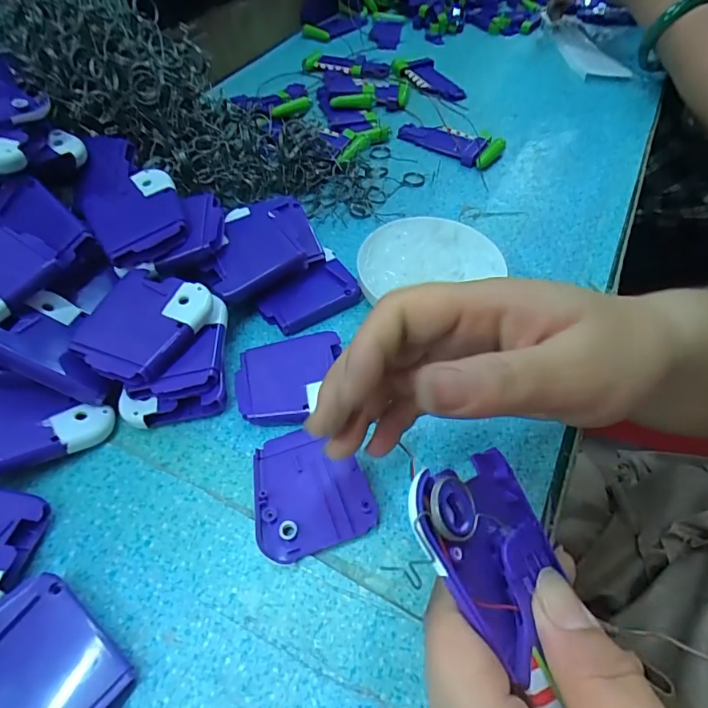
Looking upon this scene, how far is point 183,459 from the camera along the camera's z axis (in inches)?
8.99

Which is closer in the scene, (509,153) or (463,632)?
(463,632)

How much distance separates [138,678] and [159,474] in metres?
0.082

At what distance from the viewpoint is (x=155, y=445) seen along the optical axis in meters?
0.233

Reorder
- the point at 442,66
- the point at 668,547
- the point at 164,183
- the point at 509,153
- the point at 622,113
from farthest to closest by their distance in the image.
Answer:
the point at 442,66
the point at 622,113
the point at 509,153
the point at 668,547
the point at 164,183

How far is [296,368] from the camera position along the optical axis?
0.250 m

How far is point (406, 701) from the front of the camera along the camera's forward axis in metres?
0.173

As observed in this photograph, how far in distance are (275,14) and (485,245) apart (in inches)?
17.77

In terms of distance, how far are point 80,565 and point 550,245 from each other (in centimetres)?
33.7

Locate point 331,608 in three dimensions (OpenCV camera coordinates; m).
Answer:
(-0.009, 0.106, 0.190)

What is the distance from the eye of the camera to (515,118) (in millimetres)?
438

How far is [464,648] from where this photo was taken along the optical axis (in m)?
0.119

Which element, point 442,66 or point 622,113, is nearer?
point 622,113

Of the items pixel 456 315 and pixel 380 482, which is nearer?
pixel 456 315

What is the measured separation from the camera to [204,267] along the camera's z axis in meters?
0.266

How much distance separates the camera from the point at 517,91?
470 millimetres

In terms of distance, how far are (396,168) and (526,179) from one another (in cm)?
10.7

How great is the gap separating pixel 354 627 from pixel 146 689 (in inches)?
3.21

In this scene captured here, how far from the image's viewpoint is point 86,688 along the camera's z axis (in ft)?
0.536

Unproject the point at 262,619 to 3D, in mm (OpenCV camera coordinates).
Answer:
(-38, 109, 188)

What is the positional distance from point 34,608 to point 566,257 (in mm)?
350

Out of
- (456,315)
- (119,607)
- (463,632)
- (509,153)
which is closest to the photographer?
(463,632)

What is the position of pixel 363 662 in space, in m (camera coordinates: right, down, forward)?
(0.004, 0.121, 0.180)
